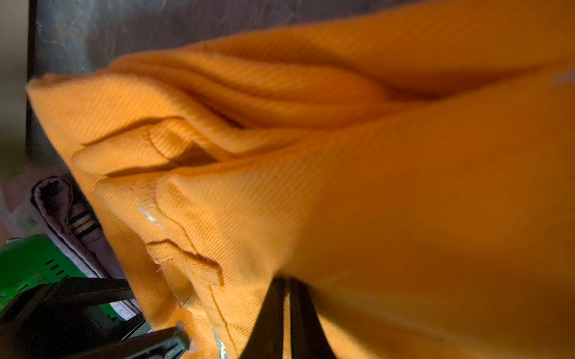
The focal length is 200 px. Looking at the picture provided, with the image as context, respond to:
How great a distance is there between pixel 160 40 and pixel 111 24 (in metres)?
0.04

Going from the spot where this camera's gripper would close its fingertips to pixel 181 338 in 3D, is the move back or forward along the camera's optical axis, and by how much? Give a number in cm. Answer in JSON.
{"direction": "forward", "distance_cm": 2.9}

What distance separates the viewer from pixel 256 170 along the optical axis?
0.219 feet

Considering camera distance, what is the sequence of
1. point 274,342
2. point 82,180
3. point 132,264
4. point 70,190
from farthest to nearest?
point 70,190 → point 132,264 → point 82,180 → point 274,342

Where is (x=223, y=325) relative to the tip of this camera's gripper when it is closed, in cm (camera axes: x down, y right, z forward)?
(2.9, -3.6, 2.1)

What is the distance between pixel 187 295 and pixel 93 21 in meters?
0.15

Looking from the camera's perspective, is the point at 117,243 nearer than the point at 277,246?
No

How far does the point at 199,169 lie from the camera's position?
75 millimetres

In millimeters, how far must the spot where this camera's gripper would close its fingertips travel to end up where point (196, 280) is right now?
49

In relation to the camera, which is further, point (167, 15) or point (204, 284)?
point (204, 284)

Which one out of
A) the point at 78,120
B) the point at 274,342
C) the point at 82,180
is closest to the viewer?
the point at 274,342

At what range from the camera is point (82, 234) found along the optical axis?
0.20m

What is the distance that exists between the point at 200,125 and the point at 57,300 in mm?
164

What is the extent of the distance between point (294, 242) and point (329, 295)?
25 millimetres

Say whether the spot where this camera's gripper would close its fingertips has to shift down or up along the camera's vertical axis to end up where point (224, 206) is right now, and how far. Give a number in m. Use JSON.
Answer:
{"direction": "up", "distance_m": 0.040}

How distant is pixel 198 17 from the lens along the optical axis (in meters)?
0.07

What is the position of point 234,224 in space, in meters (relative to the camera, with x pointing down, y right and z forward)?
(0.018, -0.020, 0.082)

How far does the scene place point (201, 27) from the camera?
73mm

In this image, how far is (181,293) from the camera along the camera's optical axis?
0.405 ft

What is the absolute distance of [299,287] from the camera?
3.37 inches

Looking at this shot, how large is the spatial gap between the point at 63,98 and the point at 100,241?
18.0cm

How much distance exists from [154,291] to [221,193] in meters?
0.11

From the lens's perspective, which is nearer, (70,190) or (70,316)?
(70,316)

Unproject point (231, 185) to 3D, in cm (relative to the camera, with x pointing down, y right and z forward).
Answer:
(0.3, -1.9, 7.1)

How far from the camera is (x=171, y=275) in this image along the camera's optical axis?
119 mm

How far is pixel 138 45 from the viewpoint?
0.09m

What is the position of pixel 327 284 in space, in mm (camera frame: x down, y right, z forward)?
(39, 17, 79)
